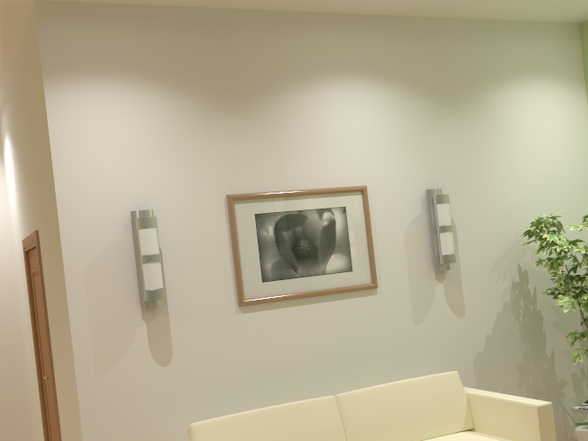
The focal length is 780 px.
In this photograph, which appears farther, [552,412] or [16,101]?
[16,101]

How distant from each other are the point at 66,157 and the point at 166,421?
164 cm

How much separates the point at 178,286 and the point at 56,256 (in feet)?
2.45

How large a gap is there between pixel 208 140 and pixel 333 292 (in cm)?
126

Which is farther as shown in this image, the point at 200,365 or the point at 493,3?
the point at 493,3

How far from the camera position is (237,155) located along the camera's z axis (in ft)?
16.3

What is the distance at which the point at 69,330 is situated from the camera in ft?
14.8

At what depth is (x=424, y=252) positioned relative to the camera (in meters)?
5.45

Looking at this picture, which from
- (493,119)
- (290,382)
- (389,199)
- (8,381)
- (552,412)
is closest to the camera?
(552,412)

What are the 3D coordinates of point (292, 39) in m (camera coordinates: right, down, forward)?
(-0.01, -1.18, 5.18)

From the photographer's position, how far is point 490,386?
559 cm

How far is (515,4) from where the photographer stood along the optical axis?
555cm

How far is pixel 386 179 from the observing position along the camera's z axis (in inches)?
212

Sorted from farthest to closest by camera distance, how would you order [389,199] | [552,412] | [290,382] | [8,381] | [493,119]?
[8,381] > [493,119] > [389,199] > [290,382] > [552,412]

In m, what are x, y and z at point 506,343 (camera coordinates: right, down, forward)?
(1.56, 0.90, 5.68)

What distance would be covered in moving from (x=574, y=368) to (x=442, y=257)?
60.5 inches

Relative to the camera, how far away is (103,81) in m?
4.66

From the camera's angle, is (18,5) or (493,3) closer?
(18,5)

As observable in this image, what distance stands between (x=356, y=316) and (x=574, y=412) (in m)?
1.50

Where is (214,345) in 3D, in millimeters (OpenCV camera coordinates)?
(-488, 768, 4785)

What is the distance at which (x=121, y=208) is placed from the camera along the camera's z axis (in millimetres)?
4637

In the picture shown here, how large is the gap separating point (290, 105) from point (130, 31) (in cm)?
109

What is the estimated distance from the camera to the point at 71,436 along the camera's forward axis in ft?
16.0
